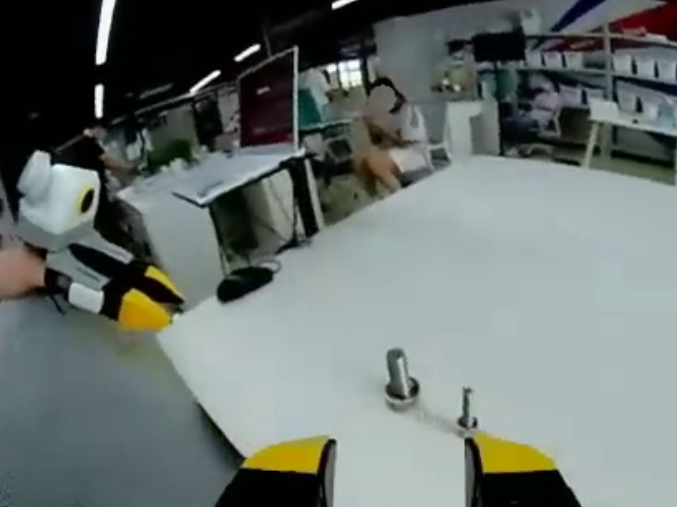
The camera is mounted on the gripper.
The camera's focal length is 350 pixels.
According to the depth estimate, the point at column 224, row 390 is 40.0 centimeters from the camera.
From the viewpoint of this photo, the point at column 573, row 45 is 376.4 centimeters away.
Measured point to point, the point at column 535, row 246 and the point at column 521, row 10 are 574.4 centimeters apart.
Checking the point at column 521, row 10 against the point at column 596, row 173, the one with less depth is the point at column 596, row 173.
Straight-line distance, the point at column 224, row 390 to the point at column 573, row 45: 600.2 centimeters.
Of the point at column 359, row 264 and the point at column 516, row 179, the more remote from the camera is the point at column 516, row 179.
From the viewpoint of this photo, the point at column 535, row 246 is 54.4 centimeters away.
